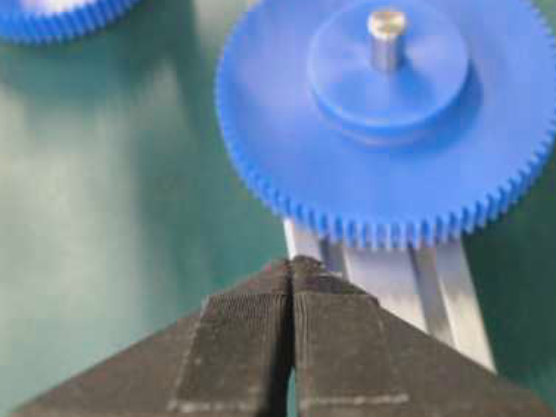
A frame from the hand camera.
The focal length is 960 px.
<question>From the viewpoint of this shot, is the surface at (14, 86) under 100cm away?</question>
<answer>Yes.</answer>
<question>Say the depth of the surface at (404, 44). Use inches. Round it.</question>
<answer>Approximately 13in.</answer>
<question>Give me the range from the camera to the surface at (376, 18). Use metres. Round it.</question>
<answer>Approximately 0.31m.</answer>
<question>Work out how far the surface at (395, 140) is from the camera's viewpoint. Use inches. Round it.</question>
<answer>Approximately 12in.</answer>
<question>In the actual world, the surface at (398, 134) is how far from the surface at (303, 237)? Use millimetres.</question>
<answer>Approximately 52mm.</answer>
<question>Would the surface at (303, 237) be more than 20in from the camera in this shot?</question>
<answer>No.</answer>
